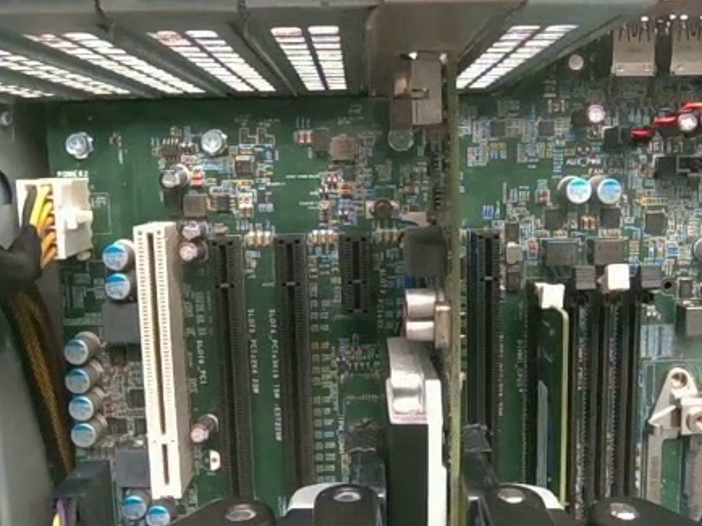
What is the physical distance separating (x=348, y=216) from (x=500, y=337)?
6.4 cm

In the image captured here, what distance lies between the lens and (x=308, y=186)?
0.669ft

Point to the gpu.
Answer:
[418,416]

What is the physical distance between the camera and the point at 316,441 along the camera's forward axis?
0.707ft

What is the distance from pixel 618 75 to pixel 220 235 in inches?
5.20

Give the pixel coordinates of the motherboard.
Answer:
(279,173)

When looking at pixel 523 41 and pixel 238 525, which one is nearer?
pixel 238 525

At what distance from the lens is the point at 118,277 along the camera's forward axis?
20.1cm

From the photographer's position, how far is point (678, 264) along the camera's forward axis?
0.205 metres

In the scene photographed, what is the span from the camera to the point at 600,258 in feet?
0.659

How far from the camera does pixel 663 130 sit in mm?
196

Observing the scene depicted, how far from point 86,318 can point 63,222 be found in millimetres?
39

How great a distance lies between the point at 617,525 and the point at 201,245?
0.145 meters

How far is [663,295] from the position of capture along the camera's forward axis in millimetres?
207

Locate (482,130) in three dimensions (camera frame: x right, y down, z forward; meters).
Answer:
(0.042, -0.042, 0.200)

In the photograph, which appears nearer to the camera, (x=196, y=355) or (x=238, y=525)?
(x=238, y=525)

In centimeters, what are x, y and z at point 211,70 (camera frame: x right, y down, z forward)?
(-3.3, -4.5, 14.9)

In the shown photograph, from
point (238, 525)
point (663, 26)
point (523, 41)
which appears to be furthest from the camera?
point (663, 26)

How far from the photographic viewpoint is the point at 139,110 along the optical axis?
0.662 ft
